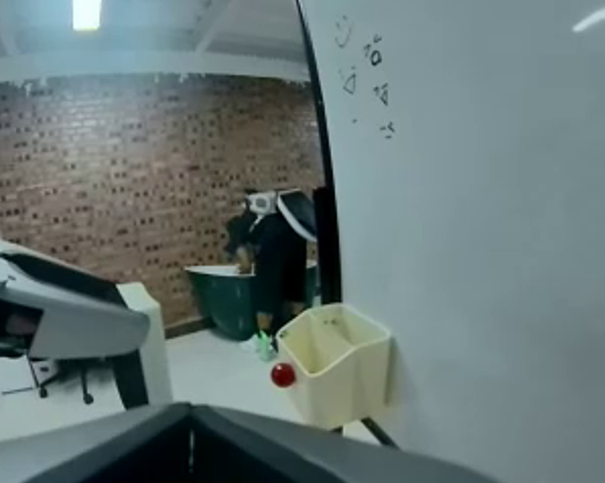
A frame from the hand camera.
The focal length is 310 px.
Operator: distance camera pixel (411,7)
(1) 0.12 m (2) 1.11 m (3) 0.25 m (4) 0.53 m
Robot: 3
Operator: Camera-to-pixel (35,449) range?
(1) 0.03 m (2) 0.07 m (3) 0.05 m
Robot: 3
Operator: Is pixel (126,53) nearer the camera than pixel (230,122), or is it the reverse?
(1) pixel (126,53) (2) pixel (230,122)
Robot: 1
Operator: Say the depth of pixel (232,70).
(1) 2.92 m (2) 11.28 m (3) 5.74 m
Robot: 1
Operator: How far would I have to move to get from pixel (242,63) to pixel (126,53) in a straight line?
(1) 0.56 m (2) 0.83 m (3) 1.22 m
Robot: 3
Operator: When you look at this picture and think about how far things are from the camera, which would you say is nearer, pixel (242,63) or pixel (455,352)?
(1) pixel (455,352) (2) pixel (242,63)
Robot: 1
